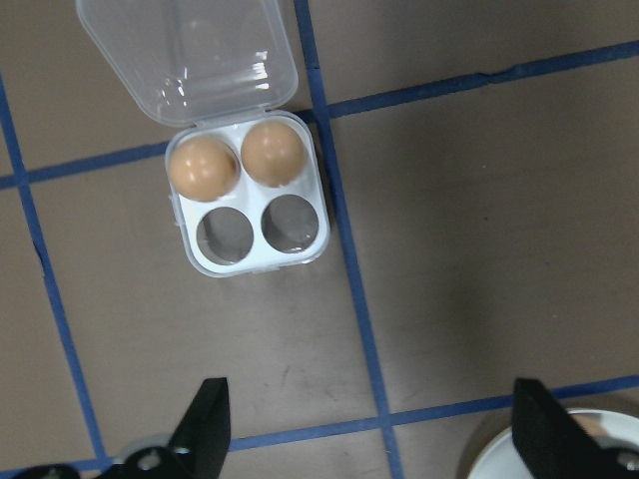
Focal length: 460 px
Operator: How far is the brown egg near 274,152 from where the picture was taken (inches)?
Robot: The brown egg near 274,152 sits 11.0 inches from the camera.
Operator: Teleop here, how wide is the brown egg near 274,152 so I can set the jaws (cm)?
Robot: A gripper closing on the brown egg near 274,152 needs an opening of about 3.9 centimetres.
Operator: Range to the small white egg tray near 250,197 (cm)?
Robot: The depth of the small white egg tray near 250,197 is 31.3 centimetres.
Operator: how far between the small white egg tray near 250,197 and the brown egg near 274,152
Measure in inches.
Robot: The small white egg tray near 250,197 and the brown egg near 274,152 sit about 1.8 inches from each other.
